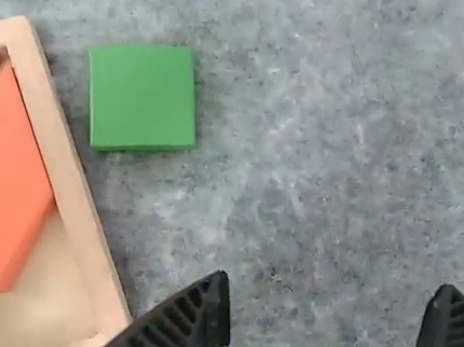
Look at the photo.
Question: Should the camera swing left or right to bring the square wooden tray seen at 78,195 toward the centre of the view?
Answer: left

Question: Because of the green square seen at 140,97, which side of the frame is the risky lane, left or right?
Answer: left

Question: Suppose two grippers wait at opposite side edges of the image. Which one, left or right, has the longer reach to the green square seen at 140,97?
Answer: right

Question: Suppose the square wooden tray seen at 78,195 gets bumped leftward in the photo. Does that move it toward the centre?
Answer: no

